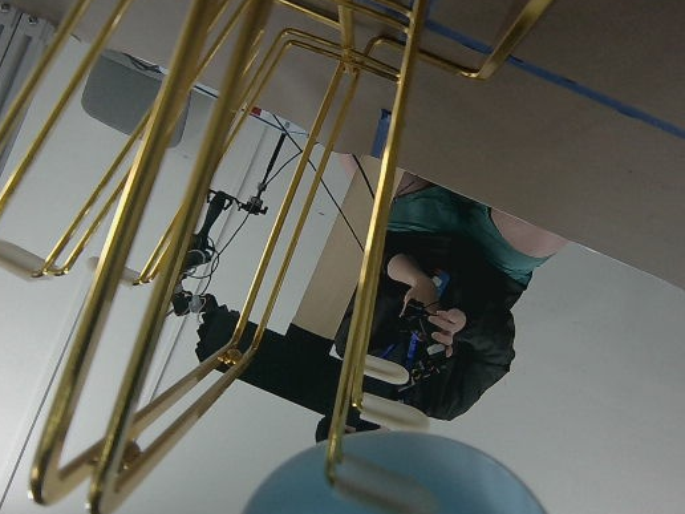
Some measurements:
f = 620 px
Operator: how far is point (385,19) from point (461,85) in real life
(Unit: cm) Answer in JSON.
Robot: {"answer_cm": 7.7}
Operator: Does point (429,102) lie beyond 20 cm of the camera? Answer in JSON.
Robot: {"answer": true}
Operator: Let me know whether point (161,401) is farther from the camera than 8 cm. Answer in JSON.
Robot: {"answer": true}
Operator: Compared with point (631,0), is point (596,136) closer to the camera? Answer in JSON.
Robot: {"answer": false}
Operator: Is point (385,19) farther from the camera than point (461,85), or is it the other way around? Answer in JSON.
Robot: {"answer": "point (461,85)"}
Operator: Is distance camera to point (459,53) smaller than 70 cm? Answer in JSON.
Robot: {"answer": true}
Operator: Any idea how far point (631,0) is from point (459,53)? (Unit: cm) Answer in JSON.
Robot: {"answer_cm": 10.7}
Operator: Tell me how far it is between point (596,136) and point (429,102). (Unit: cm) Answer in JSON.
Robot: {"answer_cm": 10.6}
